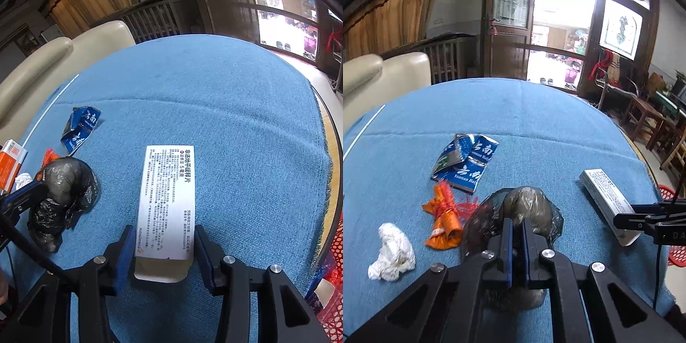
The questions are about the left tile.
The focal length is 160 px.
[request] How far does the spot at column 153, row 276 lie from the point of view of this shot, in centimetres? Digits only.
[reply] 10.1
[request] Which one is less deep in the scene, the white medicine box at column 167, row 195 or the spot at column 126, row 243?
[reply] spot at column 126, row 243
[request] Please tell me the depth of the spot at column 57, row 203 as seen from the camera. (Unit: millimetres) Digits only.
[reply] 143
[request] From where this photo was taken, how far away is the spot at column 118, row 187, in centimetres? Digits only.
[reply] 17.1
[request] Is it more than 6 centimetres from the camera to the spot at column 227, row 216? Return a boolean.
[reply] true
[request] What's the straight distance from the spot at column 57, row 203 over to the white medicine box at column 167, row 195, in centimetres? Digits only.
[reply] 12.3
